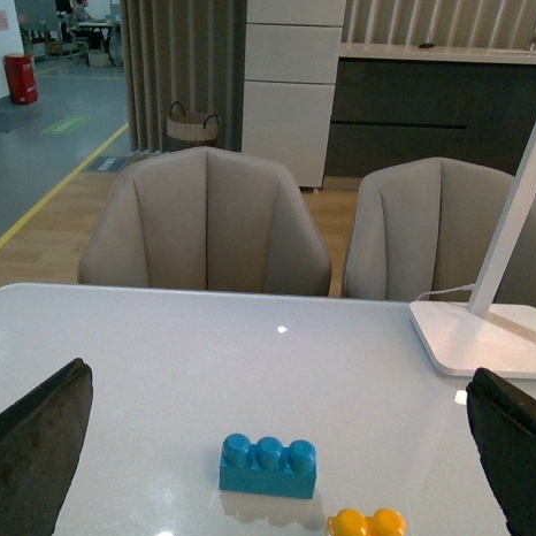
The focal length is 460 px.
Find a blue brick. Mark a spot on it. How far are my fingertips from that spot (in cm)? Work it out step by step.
Where the fingertips would meet: pixel (275, 378), depth ≈ 10.2 cm
Blue brick: pixel (262, 468), depth ≈ 44.4 cm
Ahead = object depth - fingertip depth = 44.4 - 10.2 = 34.2 cm
Right of the fingertips ≈ 1.8 cm
Down from the fingertips ≈ 16.0 cm
Distance = √(ahead² + right² + down²) = √(34.2² + 1.8² + 16.0²) = 37.8 cm
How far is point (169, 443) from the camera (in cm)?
52.6
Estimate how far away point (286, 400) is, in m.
0.595
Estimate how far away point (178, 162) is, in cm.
89.9
